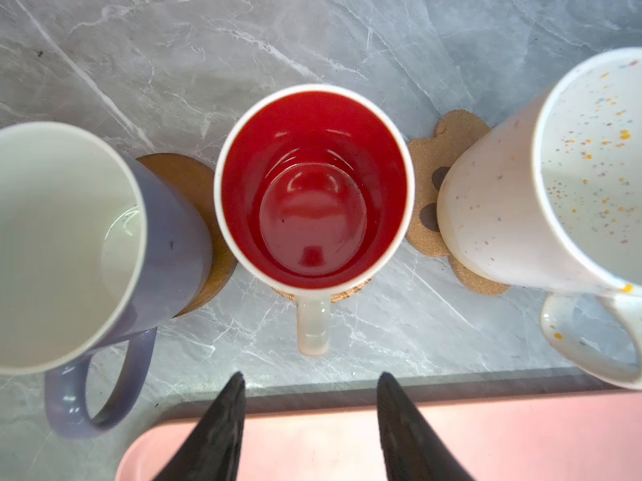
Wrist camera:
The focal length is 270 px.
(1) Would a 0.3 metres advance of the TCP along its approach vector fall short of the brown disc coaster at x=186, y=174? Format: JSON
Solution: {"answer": false}
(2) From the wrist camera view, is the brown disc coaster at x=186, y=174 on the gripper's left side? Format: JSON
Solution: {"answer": true}
